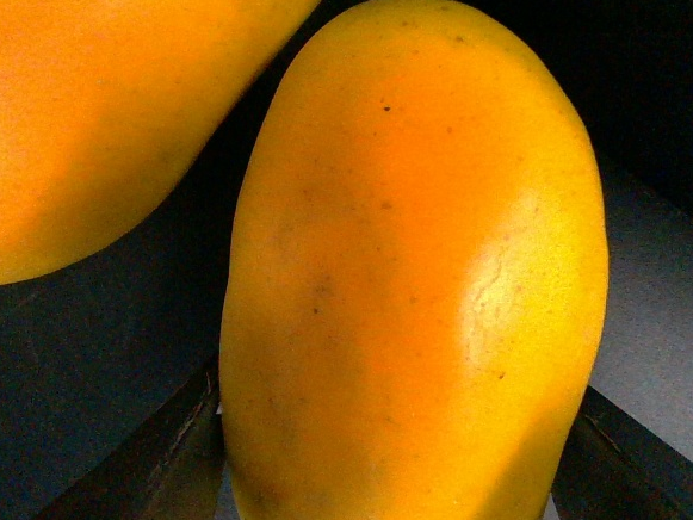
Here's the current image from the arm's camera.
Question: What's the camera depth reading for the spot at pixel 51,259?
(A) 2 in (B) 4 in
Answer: (B)

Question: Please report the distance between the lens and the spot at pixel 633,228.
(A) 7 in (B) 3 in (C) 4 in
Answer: (C)

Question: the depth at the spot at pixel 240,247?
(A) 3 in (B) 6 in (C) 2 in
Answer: (A)

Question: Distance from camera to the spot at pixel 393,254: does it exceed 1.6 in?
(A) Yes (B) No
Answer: (A)

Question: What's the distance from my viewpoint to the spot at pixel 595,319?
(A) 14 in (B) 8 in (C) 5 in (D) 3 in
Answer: (D)

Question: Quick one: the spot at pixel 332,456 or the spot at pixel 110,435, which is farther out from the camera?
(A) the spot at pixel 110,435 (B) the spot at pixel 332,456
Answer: (A)

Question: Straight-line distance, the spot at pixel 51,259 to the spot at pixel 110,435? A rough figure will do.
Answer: 2 in.

